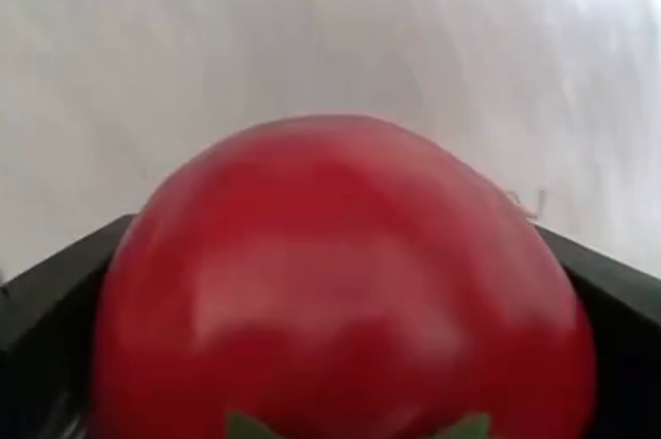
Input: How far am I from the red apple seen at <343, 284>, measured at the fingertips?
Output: 1.8 inches.
